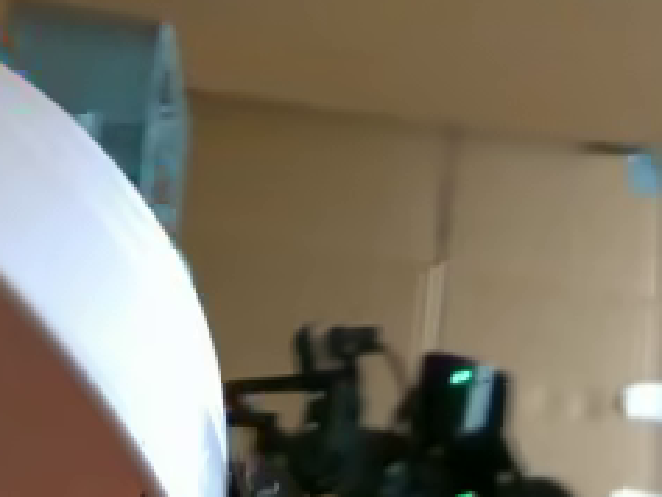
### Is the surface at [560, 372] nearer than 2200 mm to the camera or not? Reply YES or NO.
YES

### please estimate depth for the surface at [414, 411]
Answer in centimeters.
Roughly 70.5 cm.

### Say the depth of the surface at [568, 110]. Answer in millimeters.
That's 1159 mm.

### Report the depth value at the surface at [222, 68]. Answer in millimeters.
Roughly 1122 mm.

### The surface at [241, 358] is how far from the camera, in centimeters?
That's 120.5 cm.

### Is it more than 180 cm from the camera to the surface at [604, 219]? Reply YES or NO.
NO

